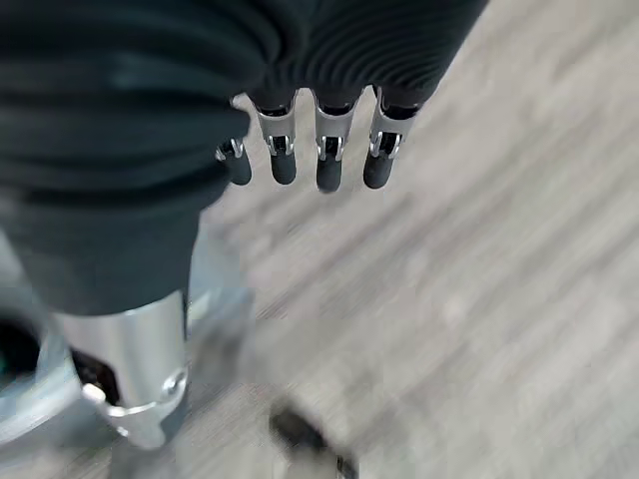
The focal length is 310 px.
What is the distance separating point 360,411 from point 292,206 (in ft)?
1.417

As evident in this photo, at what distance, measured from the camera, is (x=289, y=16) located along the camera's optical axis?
0.053 meters

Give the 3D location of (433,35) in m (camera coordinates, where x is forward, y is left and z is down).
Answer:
(0.067, -0.027, -0.046)

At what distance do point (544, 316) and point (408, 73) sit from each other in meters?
0.649

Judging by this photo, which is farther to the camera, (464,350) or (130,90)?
(464,350)

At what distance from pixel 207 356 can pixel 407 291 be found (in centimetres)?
41.4

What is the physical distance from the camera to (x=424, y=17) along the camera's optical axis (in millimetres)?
60

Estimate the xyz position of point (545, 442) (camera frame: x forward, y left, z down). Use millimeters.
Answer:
(514, -397, 313)

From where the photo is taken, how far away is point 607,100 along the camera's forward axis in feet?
2.183

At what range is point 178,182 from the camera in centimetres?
5.1

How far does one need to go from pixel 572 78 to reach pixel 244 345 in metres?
0.918

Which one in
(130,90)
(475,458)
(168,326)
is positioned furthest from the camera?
(475,458)

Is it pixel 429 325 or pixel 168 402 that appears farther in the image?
pixel 429 325

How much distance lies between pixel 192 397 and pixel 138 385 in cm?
62.6

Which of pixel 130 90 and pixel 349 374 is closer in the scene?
pixel 130 90

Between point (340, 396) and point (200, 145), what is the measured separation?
597 millimetres

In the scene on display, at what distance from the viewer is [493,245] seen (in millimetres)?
611

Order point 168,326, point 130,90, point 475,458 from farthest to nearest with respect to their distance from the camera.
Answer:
point 475,458
point 168,326
point 130,90

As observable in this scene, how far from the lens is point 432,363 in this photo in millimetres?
568

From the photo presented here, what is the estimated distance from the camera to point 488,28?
2.513ft

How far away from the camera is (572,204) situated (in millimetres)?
613

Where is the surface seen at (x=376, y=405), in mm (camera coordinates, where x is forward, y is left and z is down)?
(562, -129, 273)

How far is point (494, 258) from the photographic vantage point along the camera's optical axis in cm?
60.3
